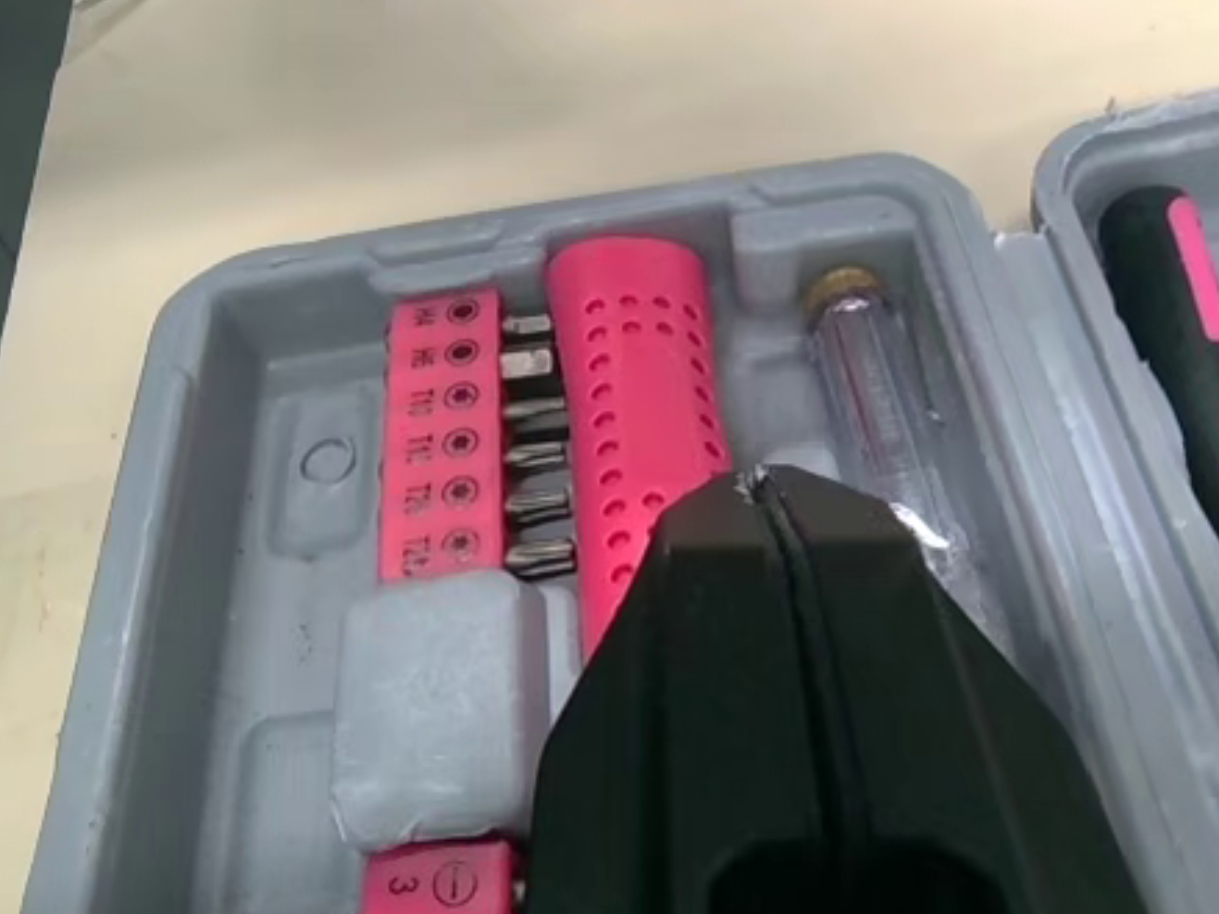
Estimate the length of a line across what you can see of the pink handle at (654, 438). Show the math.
Physical size ~ 2.0 cm
Edges: (572, 447), (721, 432)
Size in pixels = sqrt((721 - 572)**2 + (447 - 432)**2) = 150 px
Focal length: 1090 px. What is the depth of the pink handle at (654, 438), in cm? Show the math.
Depth = focal length * physical size / size in pixels = 1090 * 2.0 / 150 = 14.5 cm
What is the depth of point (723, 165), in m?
0.201
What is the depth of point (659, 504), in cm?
13.4
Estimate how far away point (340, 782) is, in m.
0.119
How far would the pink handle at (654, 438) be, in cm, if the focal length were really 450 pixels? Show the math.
Depth = focal length * physical size / size in pixels = 450 * 2.0 / 150 = 6.0 cm
